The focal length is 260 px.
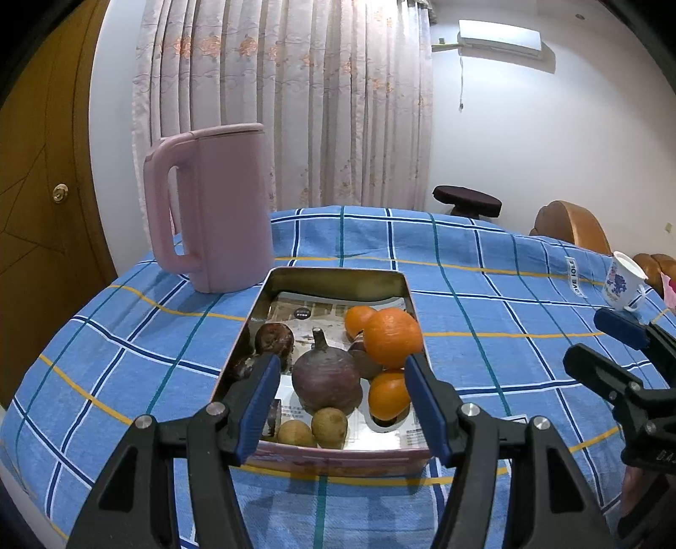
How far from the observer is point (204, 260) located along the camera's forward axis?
29.4 cm

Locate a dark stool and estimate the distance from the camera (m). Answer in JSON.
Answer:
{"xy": [467, 201], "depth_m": 1.815}

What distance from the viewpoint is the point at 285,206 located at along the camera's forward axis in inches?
48.09

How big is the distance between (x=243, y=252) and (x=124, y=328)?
18.4cm

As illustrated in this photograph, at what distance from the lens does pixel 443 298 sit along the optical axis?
0.319 m

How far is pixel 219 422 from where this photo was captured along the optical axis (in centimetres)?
6.6

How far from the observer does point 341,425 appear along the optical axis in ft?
0.517

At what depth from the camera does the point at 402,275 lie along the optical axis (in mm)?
274

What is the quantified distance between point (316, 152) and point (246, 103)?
19.84 inches

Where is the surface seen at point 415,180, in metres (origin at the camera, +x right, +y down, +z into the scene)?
(0.696, -1.023, 2.168)

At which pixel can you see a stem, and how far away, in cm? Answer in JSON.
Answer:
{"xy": [320, 338], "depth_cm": 18.2}

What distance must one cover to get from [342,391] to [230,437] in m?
0.116

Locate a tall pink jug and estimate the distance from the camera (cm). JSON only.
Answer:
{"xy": [211, 207], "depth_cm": 26.7}

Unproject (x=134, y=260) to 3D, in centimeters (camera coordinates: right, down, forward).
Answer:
(-74.4, -11.1, 71.5)

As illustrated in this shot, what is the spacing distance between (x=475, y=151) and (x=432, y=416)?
8.908 feet

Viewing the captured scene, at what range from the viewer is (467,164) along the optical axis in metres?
2.121

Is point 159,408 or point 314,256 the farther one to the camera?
point 314,256

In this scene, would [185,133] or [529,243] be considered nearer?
[185,133]

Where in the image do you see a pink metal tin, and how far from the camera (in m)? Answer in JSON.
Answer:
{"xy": [338, 458], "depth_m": 0.124}

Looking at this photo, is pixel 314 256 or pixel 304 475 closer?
pixel 304 475

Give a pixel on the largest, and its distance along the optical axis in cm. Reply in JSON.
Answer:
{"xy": [391, 338], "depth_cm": 17.3}

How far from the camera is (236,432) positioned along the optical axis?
64mm
